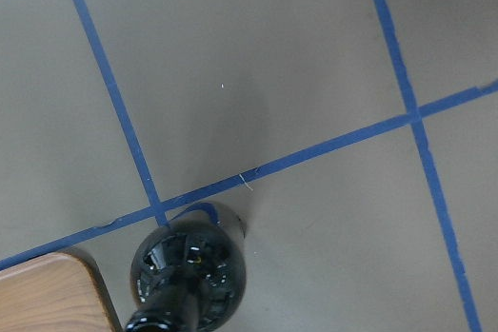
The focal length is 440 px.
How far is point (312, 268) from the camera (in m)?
0.431
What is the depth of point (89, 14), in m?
0.415
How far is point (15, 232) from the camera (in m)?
0.459
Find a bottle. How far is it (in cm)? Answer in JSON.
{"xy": [170, 290], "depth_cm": 24.1}
